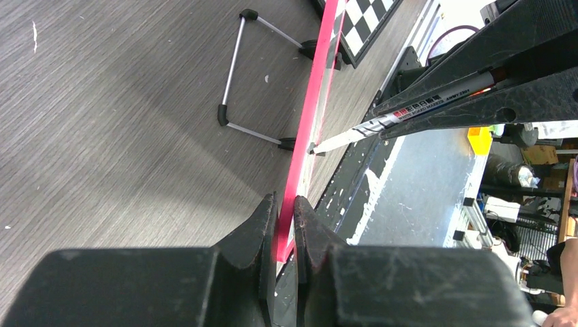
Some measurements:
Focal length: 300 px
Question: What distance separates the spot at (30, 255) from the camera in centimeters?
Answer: The distance from the camera to the spot at (30, 255) is 24.7 centimetres.

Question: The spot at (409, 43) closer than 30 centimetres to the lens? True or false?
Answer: false

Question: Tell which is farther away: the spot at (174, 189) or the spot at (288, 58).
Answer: Out of the spot at (174, 189) and the spot at (288, 58), the one further from the camera is the spot at (288, 58).

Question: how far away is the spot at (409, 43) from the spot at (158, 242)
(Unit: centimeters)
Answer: The estimated distance from the spot at (409, 43) to the spot at (158, 242) is 63.3 centimetres.

